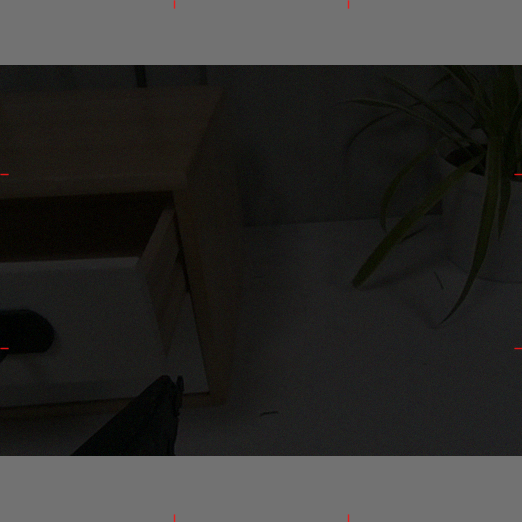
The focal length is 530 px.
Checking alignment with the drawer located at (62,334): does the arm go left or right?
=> left
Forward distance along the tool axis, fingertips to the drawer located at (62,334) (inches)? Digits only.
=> 6.0
